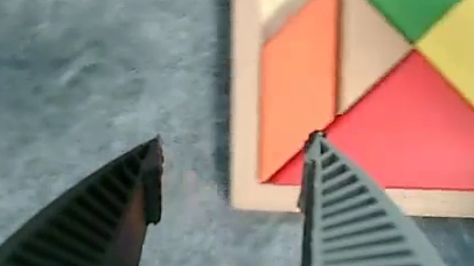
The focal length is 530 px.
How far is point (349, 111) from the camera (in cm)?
18.7
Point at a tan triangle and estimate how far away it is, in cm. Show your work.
Location: (370, 48)
Edge pixels: (339, 46), (411, 48)
Size in the image = sqrt((411 - 339)^2 + (48 - 46)^2) = 72 px
Actual size ≈ 2.4 cm
Distance from the camera = focal length * actual size / size in the image = 530 * 2.4 / 72 = 17.7 cm
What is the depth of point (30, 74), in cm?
19.9
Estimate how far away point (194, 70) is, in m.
0.197
